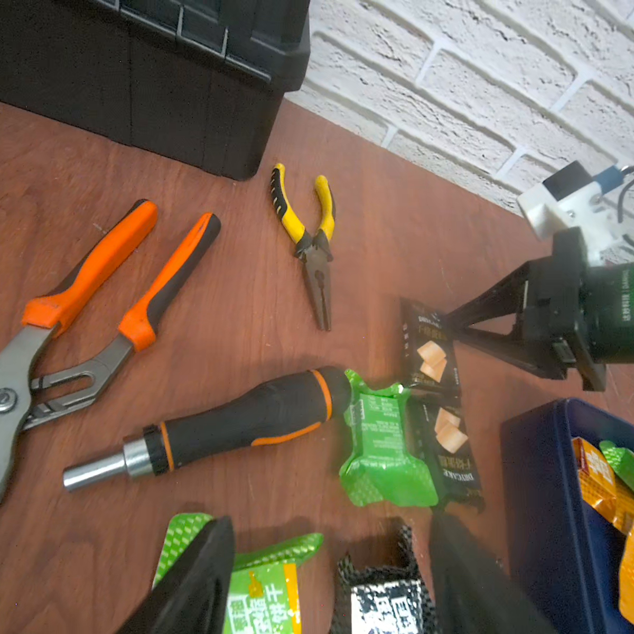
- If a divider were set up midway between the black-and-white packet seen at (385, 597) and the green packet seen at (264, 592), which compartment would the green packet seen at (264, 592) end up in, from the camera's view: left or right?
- left
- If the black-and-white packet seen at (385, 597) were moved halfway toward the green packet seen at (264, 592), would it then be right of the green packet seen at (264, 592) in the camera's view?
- yes
